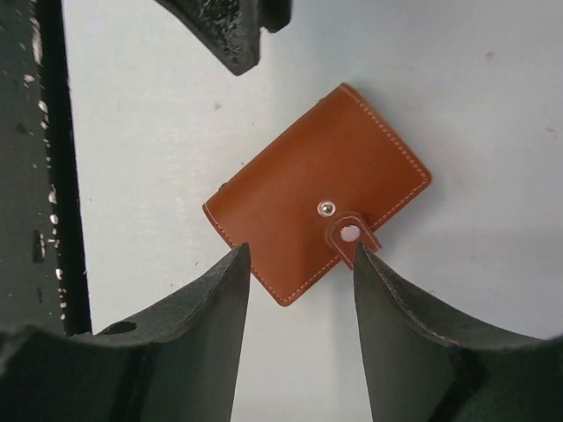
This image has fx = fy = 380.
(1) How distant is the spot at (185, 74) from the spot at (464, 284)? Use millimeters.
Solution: 209
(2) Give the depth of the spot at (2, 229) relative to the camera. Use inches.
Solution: 9.3
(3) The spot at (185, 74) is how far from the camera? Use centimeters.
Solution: 22.5
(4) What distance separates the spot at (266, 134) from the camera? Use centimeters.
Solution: 22.5
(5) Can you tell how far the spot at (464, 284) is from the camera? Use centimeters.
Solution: 22.4
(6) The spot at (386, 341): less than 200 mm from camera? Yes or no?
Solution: Yes
